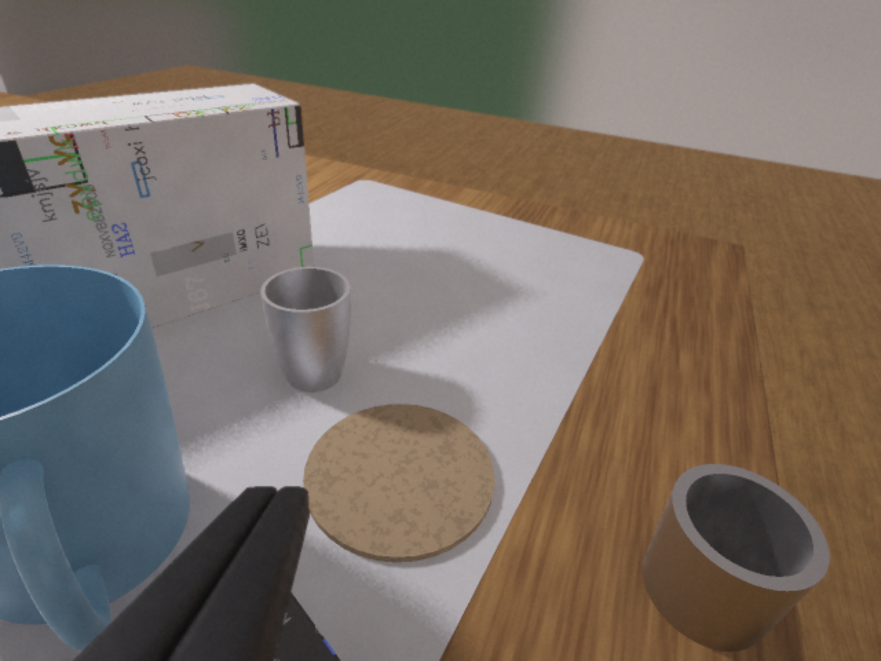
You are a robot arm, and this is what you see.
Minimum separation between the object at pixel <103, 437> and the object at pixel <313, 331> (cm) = 6.5
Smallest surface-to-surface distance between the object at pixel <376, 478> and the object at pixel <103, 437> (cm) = 5.0
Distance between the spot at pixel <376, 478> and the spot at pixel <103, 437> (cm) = 12.3
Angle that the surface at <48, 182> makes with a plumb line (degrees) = 0
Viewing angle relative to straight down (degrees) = 55
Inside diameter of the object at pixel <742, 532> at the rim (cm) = 4.4
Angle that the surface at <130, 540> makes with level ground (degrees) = 86
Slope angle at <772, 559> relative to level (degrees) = 88
